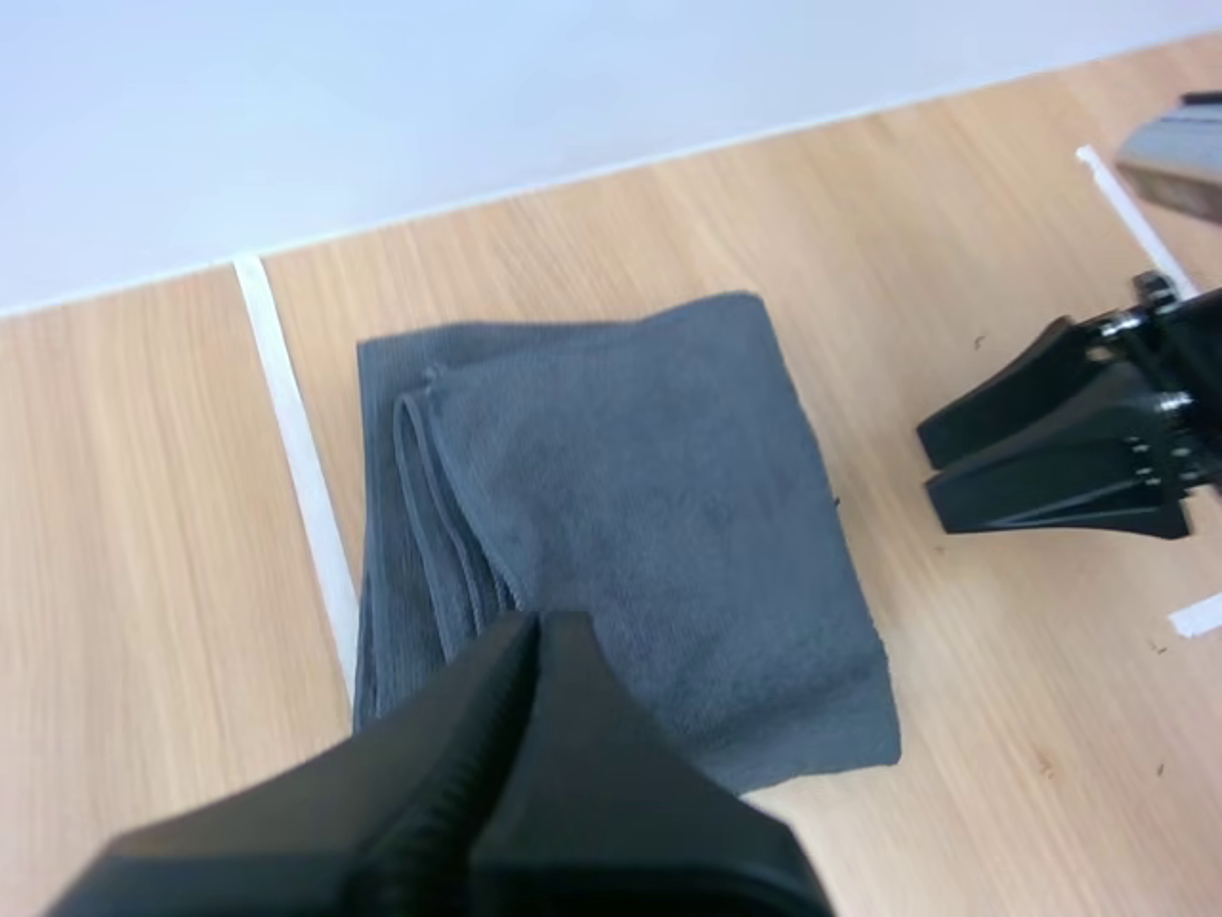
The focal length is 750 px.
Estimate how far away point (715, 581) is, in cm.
30.3
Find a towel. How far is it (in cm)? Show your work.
Pixel: (611, 516)
Edges: (363, 585), (843, 531)
Span in the image = sqrt((843 - 363)**2 + (585 - 531)**2) = 483 px
Actual span ~ 19.8 cm
Depth = focal length * actual span / span in the image = 750 * 19.8 / 483 = 30.7 cm
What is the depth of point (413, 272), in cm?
34.3
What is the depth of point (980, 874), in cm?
27.7
